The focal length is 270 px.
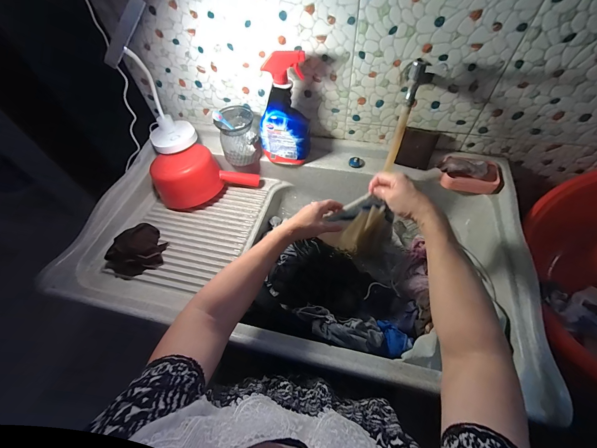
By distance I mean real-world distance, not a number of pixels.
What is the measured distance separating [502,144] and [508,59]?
0.708 ft

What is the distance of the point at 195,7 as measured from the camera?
1.884 ft

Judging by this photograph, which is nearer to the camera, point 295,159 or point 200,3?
point 200,3

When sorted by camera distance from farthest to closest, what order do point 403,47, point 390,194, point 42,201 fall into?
point 42,201
point 403,47
point 390,194

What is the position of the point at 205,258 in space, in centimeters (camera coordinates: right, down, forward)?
(-22.4, 8.2, 65.7)

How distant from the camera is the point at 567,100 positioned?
559mm

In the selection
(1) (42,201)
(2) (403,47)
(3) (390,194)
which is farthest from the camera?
(1) (42,201)

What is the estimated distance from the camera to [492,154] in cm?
69.8

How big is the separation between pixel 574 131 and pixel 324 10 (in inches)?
23.85

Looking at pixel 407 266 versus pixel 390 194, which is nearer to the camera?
pixel 390 194

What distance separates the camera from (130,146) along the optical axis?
0.697 metres

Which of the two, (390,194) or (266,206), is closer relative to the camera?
(390,194)

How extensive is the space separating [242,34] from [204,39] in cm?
9.4

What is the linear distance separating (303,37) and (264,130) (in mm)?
215

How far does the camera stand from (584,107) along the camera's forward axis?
562 millimetres

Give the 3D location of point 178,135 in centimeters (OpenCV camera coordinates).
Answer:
(-33.2, -24.4, 75.1)

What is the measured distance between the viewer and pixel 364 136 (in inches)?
29.20

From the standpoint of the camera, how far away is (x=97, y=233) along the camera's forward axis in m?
0.664

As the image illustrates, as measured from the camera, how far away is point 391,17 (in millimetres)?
512

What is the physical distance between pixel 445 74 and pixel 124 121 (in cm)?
72.9

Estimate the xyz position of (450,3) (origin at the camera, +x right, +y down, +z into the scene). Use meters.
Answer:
(0.266, -0.387, 0.476)

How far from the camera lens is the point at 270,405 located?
32.8 cm

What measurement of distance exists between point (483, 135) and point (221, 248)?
69.8cm
